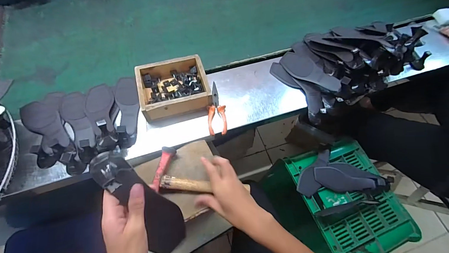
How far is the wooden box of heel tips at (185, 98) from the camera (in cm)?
60.0
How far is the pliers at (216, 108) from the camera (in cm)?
59.7
